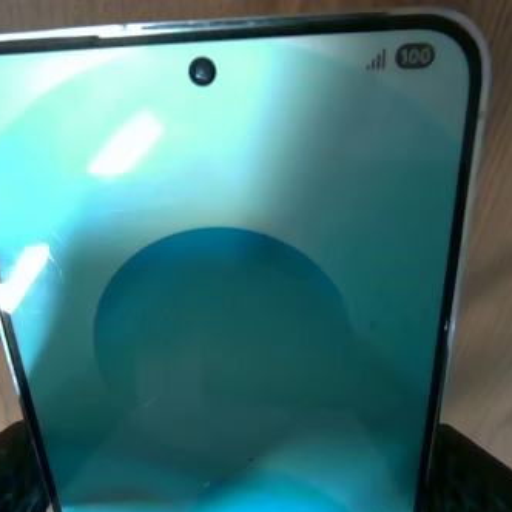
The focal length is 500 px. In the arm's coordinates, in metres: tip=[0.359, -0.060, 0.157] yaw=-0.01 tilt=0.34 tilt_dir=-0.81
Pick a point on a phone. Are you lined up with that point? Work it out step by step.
Phone: at (213, 167)
Going straight down, the gripper lands at: (221, 455)
Gap right in the picture ≈ 0.001 m
Gap up in the picture ≈ 0.054 m
Picture right, in the arm's axes = (cos(yaw), sin(yaw)) = (cos(-0.01), sin(-0.01)) = (1.000, -0.010)
Picture up, in the arm's axes = (-sin(yaw), cos(yaw)) = (0.010, 1.000)
Move = gap right * picture right + gap up * picture up = 0.001 * (1.000, -0.010) + 0.054 * (0.010, 1.000) = (0.002, 0.054) m
Goal = tip + move = (0.359, -0.060) + (0.002, 0.054) = (0.361, -0.006) m
Length of the move = sqrt(0.002^2 + 0.054^2) = 0.054 m
Lined up (within 0.02 m)? 0.054 >= 0.02, so no
